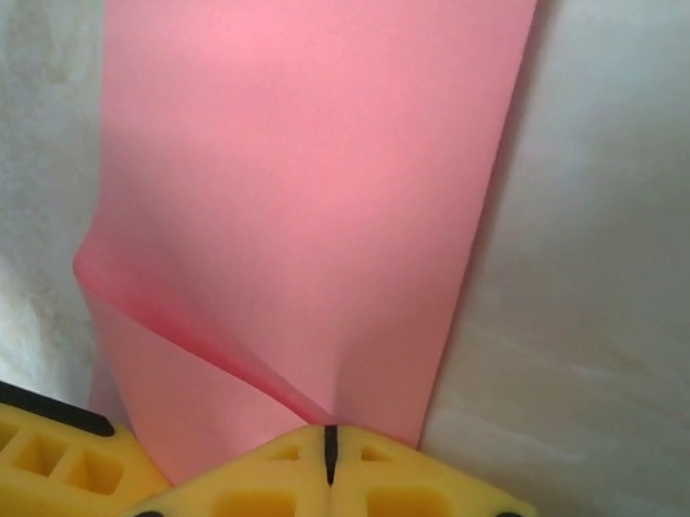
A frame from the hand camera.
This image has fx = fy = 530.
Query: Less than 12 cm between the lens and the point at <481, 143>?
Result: yes
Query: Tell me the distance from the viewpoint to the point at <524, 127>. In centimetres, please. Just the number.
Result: 6.7
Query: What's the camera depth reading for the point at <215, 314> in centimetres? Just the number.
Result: 11.1
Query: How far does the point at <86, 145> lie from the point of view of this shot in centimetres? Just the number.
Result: 13.2
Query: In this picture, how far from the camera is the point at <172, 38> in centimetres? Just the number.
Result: 10.4
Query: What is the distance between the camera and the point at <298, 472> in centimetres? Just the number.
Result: 7.4
